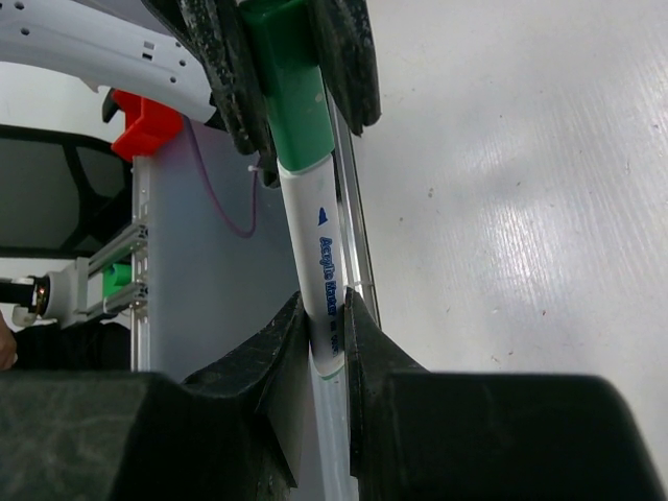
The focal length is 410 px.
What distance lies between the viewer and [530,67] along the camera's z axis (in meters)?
0.354

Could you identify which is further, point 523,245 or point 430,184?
point 430,184

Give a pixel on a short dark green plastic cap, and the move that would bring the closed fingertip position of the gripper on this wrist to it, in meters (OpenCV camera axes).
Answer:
(284,84), offset (-0.005, -0.047, -0.077)

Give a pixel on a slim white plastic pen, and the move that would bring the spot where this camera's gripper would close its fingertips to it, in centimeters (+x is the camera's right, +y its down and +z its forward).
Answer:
(318, 230), offset (0.0, -2.3, -4.8)

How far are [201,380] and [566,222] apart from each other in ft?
1.047

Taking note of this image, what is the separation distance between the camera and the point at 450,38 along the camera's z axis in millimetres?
414

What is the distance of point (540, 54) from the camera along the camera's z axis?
13.77 inches

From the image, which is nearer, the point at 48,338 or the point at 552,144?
the point at 552,144

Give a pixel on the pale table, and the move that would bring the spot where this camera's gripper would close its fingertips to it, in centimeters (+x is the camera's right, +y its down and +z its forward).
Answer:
(501, 209), offset (14.3, -5.2, 20.5)

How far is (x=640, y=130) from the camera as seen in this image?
0.294 m

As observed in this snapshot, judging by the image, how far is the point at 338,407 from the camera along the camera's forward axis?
0.439 meters

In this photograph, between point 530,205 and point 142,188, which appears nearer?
point 530,205

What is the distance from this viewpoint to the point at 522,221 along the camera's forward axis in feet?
1.115

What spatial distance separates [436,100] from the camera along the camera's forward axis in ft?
1.356

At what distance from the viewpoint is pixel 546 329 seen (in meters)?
0.317

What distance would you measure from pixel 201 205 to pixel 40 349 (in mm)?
582

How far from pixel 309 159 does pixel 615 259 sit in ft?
0.953

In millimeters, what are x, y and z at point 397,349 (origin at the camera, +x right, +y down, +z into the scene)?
(12, 23, 92)

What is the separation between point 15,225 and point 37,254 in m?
0.098

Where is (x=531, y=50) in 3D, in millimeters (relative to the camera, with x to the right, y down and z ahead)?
(165, -173, 355)
